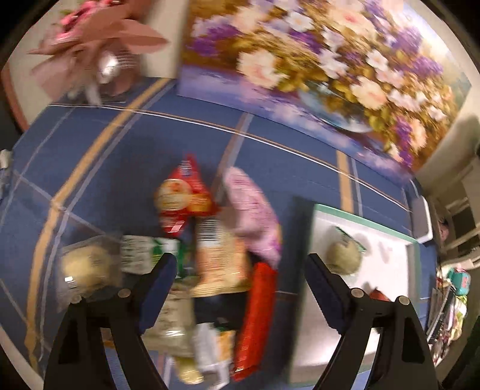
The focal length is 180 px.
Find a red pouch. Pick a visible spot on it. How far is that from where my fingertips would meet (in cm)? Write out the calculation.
Where the fingertips would meet: at (239, 253), depth ≈ 13.1 cm
Red pouch: at (182, 196), depth ≈ 17.8 cm
Forward = object depth − fingertip depth = 17.8 − 13.1 = 4.7 cm
Right of the fingertips ≈ -5.7 cm
Down from the fingertips ≈ -4.4 cm
Straight-line distance = √(forward² + right² + down²) = √(4.7² + (-5.7)² + (-4.4)²) = 8.6 cm
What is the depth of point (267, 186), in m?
0.256
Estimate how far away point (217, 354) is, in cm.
11.0
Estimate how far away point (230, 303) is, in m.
0.184
